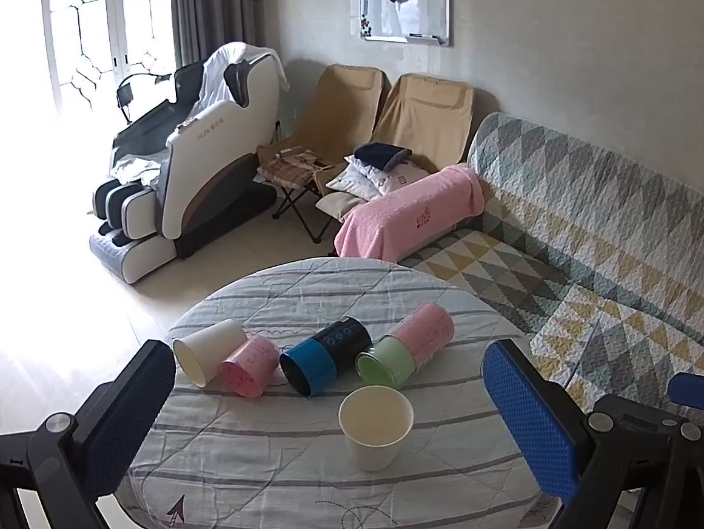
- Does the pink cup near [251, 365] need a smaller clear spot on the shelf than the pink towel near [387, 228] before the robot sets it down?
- yes
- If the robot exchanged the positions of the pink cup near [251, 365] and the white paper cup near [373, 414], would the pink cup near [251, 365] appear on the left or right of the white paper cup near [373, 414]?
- right
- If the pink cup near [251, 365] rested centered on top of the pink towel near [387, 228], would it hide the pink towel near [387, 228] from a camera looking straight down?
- no
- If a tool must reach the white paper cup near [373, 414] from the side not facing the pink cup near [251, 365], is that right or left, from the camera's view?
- right
